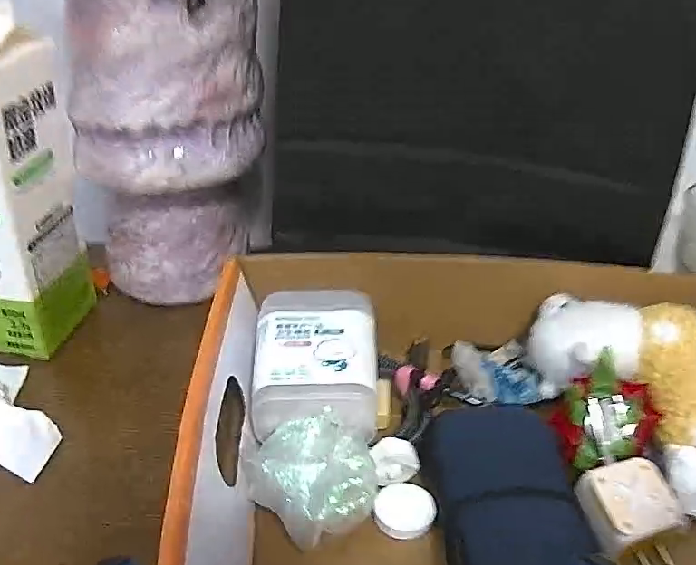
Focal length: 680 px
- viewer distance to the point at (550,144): 392 millimeters
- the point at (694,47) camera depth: 343 millimeters
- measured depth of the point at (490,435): 334 millimeters
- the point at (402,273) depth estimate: 401 millimeters
